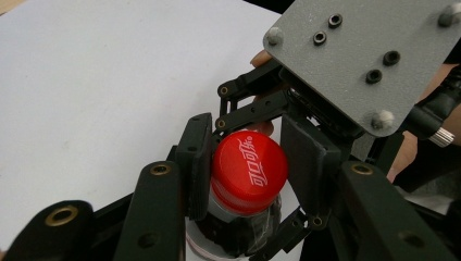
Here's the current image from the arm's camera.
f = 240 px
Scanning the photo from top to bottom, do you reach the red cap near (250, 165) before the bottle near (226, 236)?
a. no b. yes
b.
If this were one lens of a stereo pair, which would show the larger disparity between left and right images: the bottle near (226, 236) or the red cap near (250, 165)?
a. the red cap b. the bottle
a.
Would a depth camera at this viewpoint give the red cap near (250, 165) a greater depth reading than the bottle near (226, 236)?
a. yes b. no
b.
